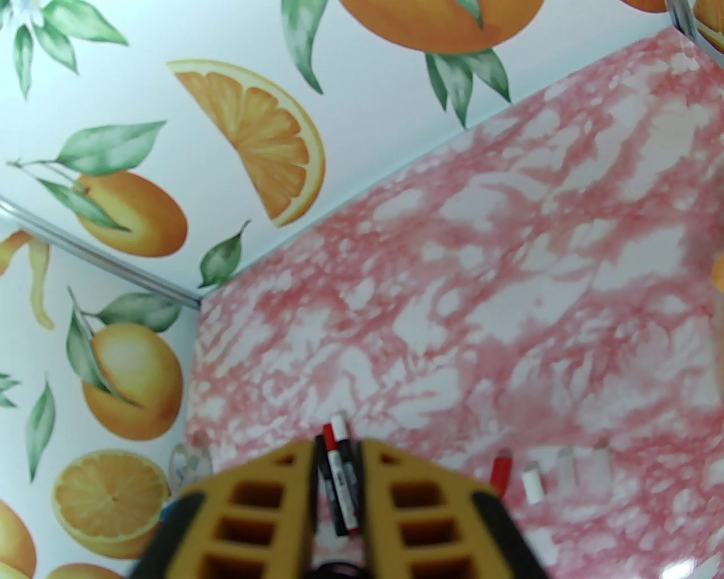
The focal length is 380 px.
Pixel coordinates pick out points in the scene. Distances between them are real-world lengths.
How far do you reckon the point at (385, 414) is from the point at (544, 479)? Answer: Around 19.5 cm
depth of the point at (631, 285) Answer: Around 25.3 cm
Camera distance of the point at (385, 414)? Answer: Around 39.5 cm
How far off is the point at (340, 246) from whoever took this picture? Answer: Around 57.1 cm
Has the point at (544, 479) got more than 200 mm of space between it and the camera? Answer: Yes
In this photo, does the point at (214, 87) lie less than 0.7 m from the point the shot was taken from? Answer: Yes
